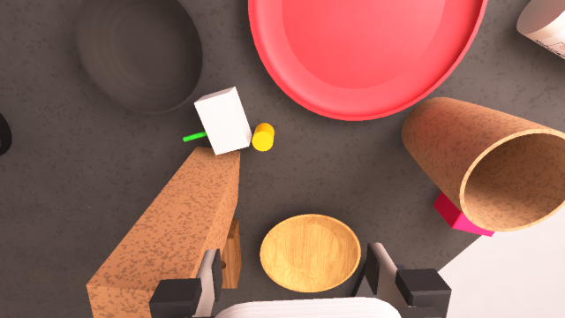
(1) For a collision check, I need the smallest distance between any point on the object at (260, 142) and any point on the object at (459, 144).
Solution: about 17 cm
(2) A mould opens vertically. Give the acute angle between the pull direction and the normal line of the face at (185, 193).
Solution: about 90°
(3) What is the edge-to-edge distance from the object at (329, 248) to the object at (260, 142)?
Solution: about 11 cm
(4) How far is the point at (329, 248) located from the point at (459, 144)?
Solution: about 27 cm
